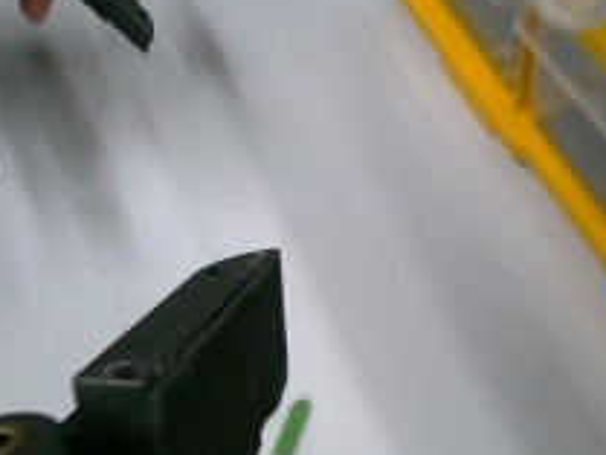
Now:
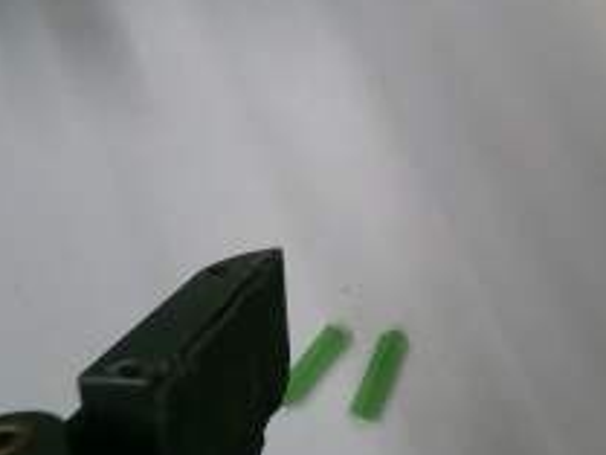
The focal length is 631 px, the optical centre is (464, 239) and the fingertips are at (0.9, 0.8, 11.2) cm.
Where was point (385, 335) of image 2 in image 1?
[296, 403]
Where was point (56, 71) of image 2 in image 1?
[77, 236]
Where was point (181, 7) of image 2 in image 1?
[162, 185]
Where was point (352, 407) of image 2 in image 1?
[273, 451]
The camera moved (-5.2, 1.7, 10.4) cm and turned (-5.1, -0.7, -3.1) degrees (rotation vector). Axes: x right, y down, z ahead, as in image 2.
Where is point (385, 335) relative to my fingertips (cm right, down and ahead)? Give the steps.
In image 1: (296, 403)
Lens distortion: small
Corrected for the turn = (296, 403) rotated by (5.1, 0.7, 3.1) degrees = (300, 335)
Parallax in x = 300 - 385 = -85 px
Pixels from centre = 300 - 464 = -164 px
Depth = (focal length * move right - pixels from centre * move ahead) / parallax = (631 * (-5.2) - (-164) * 10.4) / (-85) = (-3281.2 - (-1705.6)) / (-85) = -1575.6 / (-85) = 18.5 cm
Right of the camera = (x - centre x) * depth / focal length = (385 - 464) * 18.5 / 631 = -2.3 cm
Down from the camera = (y - centre y) * depth / focal length = (335 - 239) * 18.5 / 631 = 2.8 cm
Offset = (right, down, depth) - fingertips = (-2.3, 2.8, 18.5) - (0.9, 0.8, 11.2) = (-3.2, 2.0, 7.3) cm
Between the fingers? no
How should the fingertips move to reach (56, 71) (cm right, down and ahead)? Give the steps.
In image 1: (77, 236)
Lens distortion: small
Corrected for the turn = (77, 236) rotated by (5.1, 0.7, 3.1) degrees = (88, 159)
Parallax in y = 159 - 71 = 88 px
Pixels from centre = 159 - 239 = -80 px
Depth = (focal length * move down - pixels from centre * move ahead) / parallax = (631 * 1.7 - (-80) * 10.4) / 88 = (1072.7 - (-832)) / 88 = 1904.7 / 88 = 21.6 cm
Right of the camera = (x - centre x) * depth / focal length = (56 - 464) * 21.6 / 631 = -14.0 cm
Down from the camera = (y - centre y) * depth / focal length = (71 - 239) * 21.6 / 631 = -5.8 cm
Offset = (right, down, depth) - fingertips = (-14.0, -5.8, 21.6) - (0.9, 0.8, 11.2) = (-14.9, -6.6, 10.4) cm
Between the fingers? no
